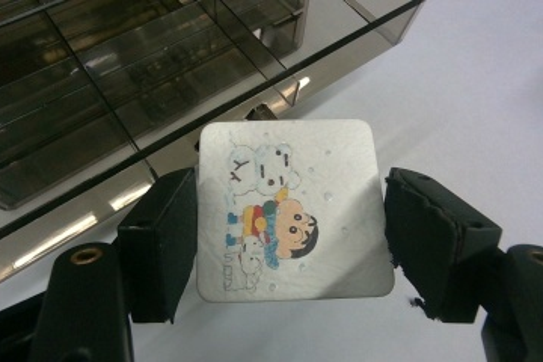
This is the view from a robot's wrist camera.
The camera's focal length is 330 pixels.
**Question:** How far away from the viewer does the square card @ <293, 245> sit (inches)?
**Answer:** 3.4in

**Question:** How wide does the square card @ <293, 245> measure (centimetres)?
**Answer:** 5.0cm

